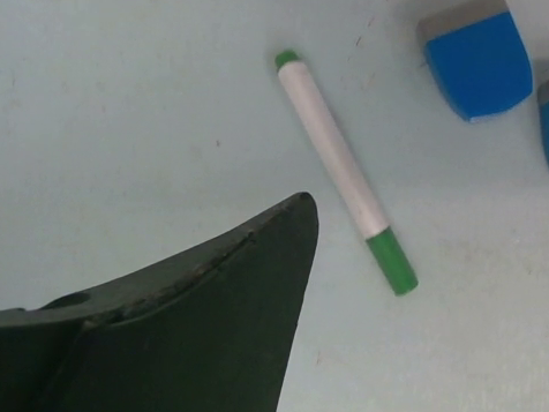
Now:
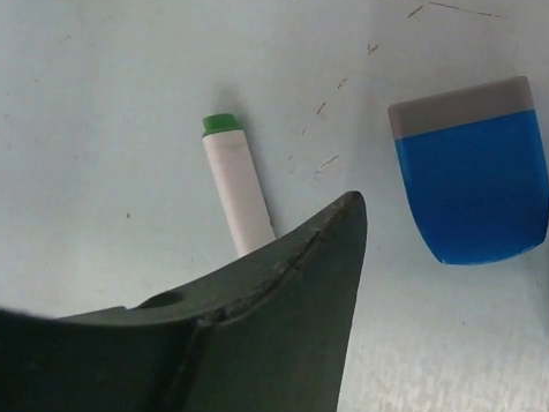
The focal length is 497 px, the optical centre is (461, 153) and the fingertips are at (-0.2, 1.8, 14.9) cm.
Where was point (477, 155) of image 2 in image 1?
[480, 42]
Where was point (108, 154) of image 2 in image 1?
[194, 99]
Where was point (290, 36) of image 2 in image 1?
out of view
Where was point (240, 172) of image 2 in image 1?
[311, 91]
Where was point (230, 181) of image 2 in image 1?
[306, 97]
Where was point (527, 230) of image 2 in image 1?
[519, 87]
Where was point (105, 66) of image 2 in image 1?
[180, 33]
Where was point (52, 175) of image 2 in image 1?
[146, 124]
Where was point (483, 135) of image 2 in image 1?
[482, 29]
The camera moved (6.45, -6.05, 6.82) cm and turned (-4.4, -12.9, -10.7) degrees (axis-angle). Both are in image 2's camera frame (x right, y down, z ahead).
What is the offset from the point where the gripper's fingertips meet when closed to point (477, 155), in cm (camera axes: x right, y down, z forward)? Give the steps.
Same point in image 1: (480, 42)
Lens distortion: small
With the camera's turn undone = (480, 42) rotated by (4.4, 12.9, 10.7) degrees = (622, 13)
Shift in x = 622 - 477 = 145 px
Pixels from centre = 622 - 461 = 161 px
Depth = (focal length × move right - pixels from centre × move ahead) / shift = (497 × 6.45 - 161 × 6.82) / 145 = (3205.65 - 1098.02) / 145 = 2107.63 / 145 = 14.5 cm
Right of the camera = (x - centre x) × depth / focal length = (477 - 461) × 14.5 / 497 = 0.5 cm
Down from the camera = (y - centre y) × depth / focal length = (155 - 153) × 14.5 / 497 = 0.1 cm
Offset = (right, down, depth) - fingertips = (0.5, 0.1, 14.5) - (-0.2, 1.8, 14.9) = (0.7, -1.7, -0.4) cm
Between the fingers? maybe
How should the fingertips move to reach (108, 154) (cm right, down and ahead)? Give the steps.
Same point in image 1: (194, 99)
Lens distortion: small
With the camera's turn undone = (194, 99) rotated by (4.4, 12.9, 10.7) degrees = (338, 31)
Shift in x = 338 - 108 = 230 px
Pixels from centre = 338 - 461 = -123 px
Depth = (focal length × move right - pixels from centre × move ahead) / shift = (497 × 6.45 - (-123) × 6.82) / 230 = (3205.65 - (-838.86)) / 230 = 4044.51 / 230 = 17.6 cm
Right of the camera = (x - centre x) × depth / focal length = (108 - 461) × 17.6 / 497 = -12.5 cm
Down from the camera = (y - centre y) × depth / focal length = (154 - 153) × 17.6 / 497 = 0.0 cm
Offset = (right, down, depth) - fingertips = (-12.5, 0.0, 17.6) - (-0.2, 1.8, 14.9) = (-12.3, -1.8, 2.7) cm
Between the fingers? no
